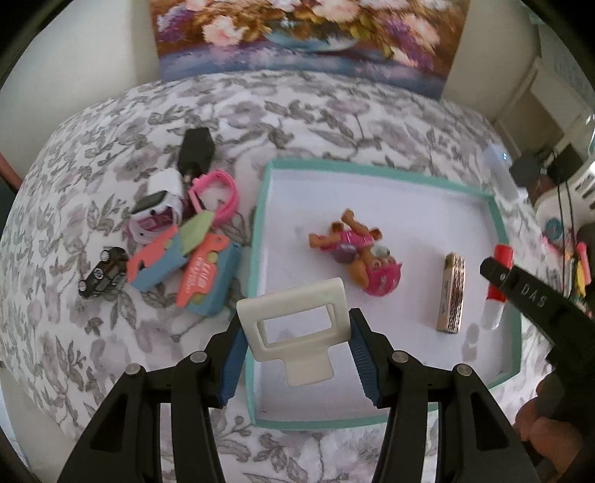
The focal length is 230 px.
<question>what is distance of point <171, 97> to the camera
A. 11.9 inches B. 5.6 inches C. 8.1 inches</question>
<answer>A.</answer>
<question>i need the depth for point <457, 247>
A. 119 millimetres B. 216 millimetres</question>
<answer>B.</answer>
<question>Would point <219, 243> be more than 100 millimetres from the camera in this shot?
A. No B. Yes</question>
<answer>B.</answer>
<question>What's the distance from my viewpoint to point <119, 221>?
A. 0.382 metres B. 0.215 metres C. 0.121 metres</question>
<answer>B.</answer>
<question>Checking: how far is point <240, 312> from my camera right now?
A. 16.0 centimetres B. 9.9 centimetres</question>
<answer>B.</answer>
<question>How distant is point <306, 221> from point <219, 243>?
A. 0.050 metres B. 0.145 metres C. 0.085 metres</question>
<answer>C.</answer>
